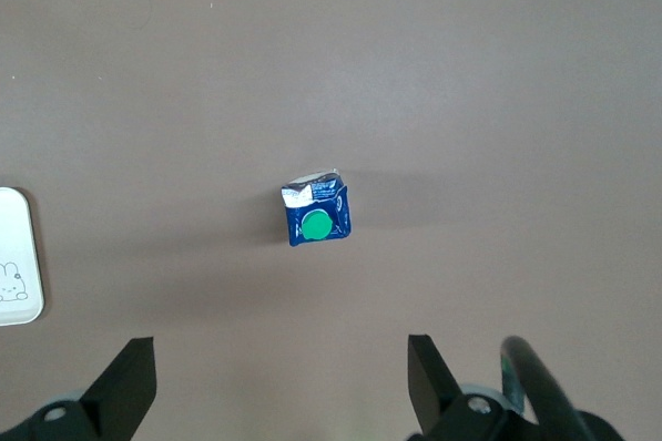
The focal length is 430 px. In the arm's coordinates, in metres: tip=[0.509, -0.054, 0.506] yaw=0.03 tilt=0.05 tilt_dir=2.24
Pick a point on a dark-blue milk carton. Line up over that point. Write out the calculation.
Dark-blue milk carton: at (315, 196)
Going straight down, the gripper lands at: (306, 220)
Gap right in the picture ≈ 0.011 m
Gap up in the picture ≈ 0.026 m
Picture right, in the arm's axes = (cos(yaw), sin(yaw)) = (cos(0.03), sin(0.03)) = (1.000, 0.030)
Picture up, in the arm's axes = (-sin(yaw), cos(yaw)) = (-0.030, 1.000)
Move = gap right × picture right + gap up × picture up = 0.011 × (1.000, 0.030) + 0.026 × (-0.030, 1.000) = (0.010, 0.026) m
Target = tip + move = (0.509, -0.054) + (0.010, 0.026) = (0.519, -0.028) m
Length of the move = √(0.010² + 0.026²) = 0.028 m
Lined up before moving (within 0.02 m)? 0.028 ≥ 0.02, so no
